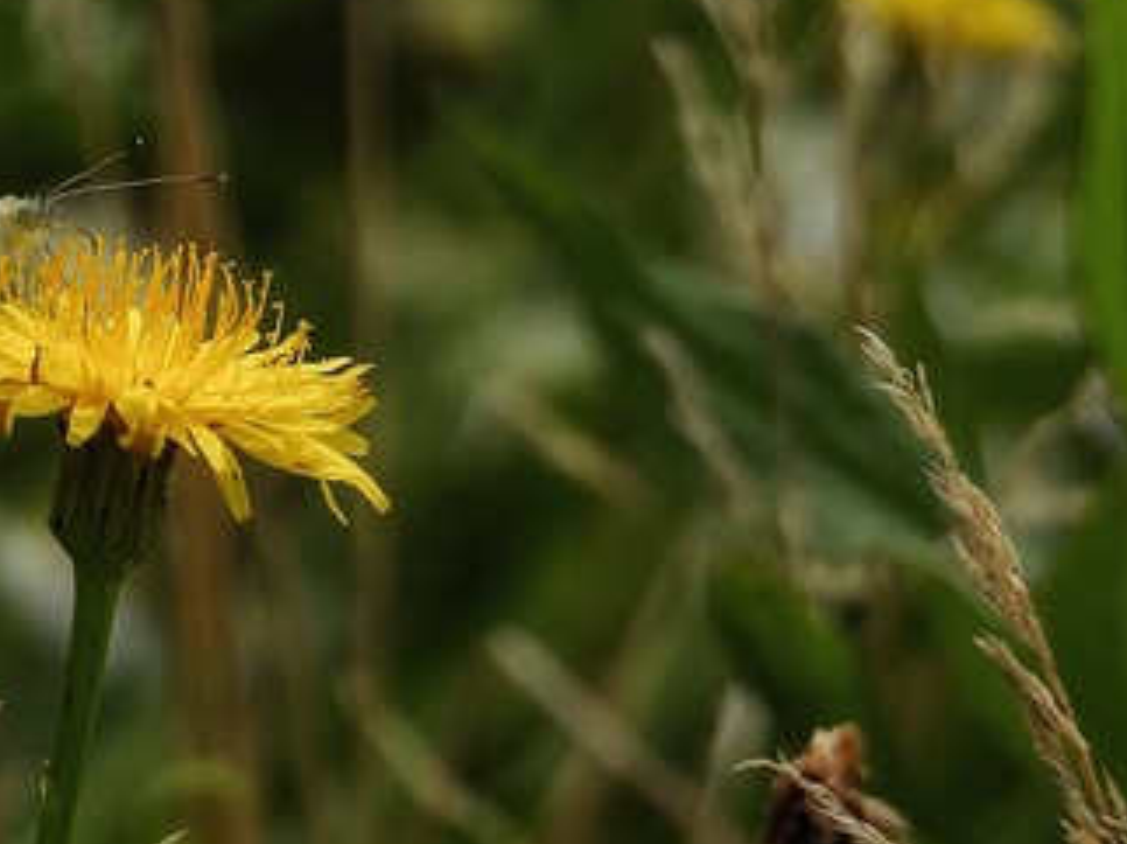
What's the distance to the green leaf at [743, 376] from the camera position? 41.8 centimeters or so.
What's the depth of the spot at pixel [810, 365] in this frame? 41.4 centimeters from the camera.
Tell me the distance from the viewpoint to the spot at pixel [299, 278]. Its depth is about 62.5 centimeters.
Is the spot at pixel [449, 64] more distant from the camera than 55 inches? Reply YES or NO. NO
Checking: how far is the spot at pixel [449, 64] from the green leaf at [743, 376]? 28.4 centimeters
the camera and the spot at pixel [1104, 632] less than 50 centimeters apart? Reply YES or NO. YES
